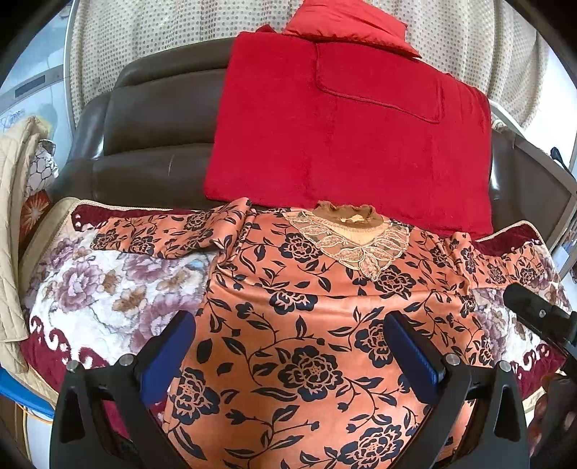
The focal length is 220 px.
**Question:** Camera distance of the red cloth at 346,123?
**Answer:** 466 mm

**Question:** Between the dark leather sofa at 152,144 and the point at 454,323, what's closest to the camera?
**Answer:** the point at 454,323

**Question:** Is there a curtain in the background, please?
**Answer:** Yes, there is.

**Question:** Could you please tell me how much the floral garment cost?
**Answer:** I'm sorry, but the photo doesn't show what the garment cost, so I can't tell.

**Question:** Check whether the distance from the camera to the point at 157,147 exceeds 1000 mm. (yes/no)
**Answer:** no

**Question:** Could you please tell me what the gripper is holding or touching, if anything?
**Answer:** The grippers don't appear to be holding anything, though their tips are over or near the patterned garment.

